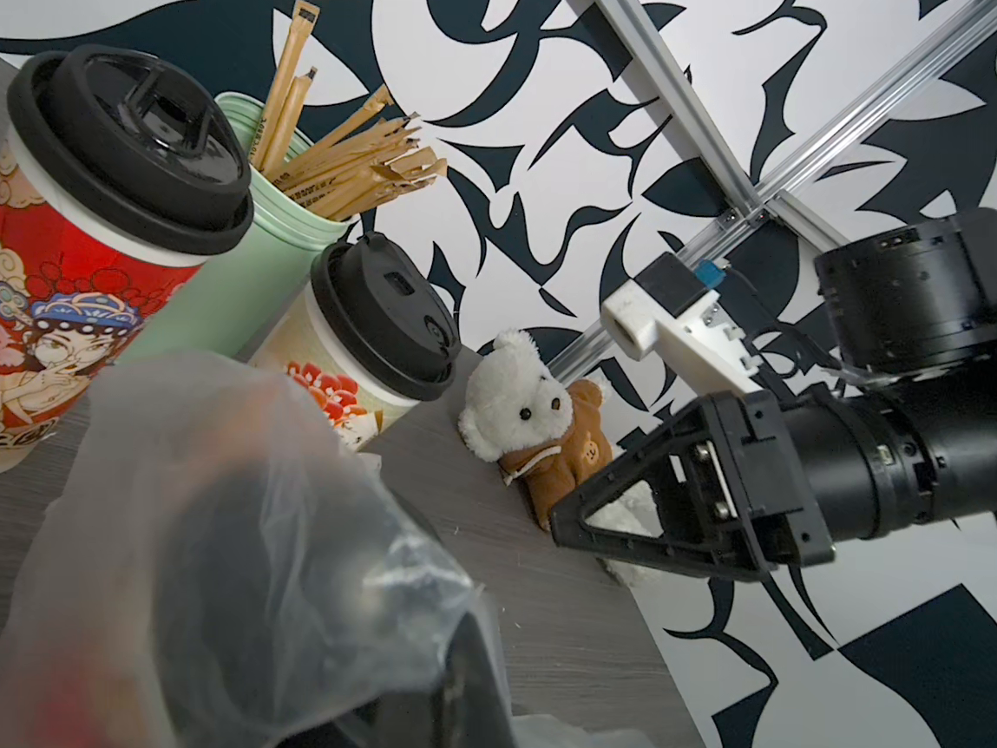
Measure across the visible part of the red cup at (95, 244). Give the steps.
Real size ~ 18.7 cm
Edge pixels: (11, 467), (165, 62)
Size in the image = sqrt((165 - 11)**2 + (467 - 62)**2) = 433 px
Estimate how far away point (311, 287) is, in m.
0.259
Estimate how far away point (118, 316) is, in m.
0.221
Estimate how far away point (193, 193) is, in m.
0.201
